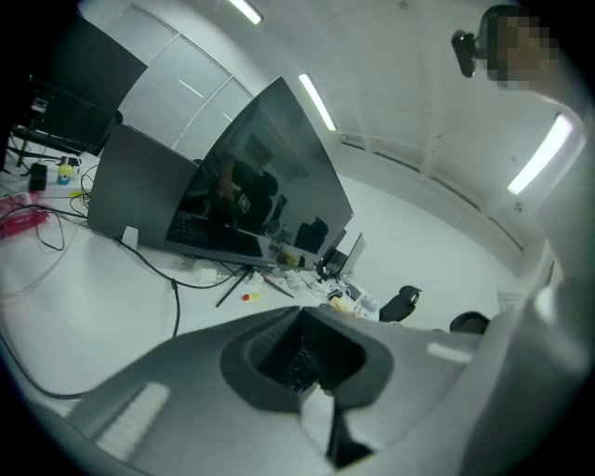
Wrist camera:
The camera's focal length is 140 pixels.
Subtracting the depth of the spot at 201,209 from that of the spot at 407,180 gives 93 inches.
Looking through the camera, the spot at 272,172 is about 11 inches away.
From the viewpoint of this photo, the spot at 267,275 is 22 inches away.
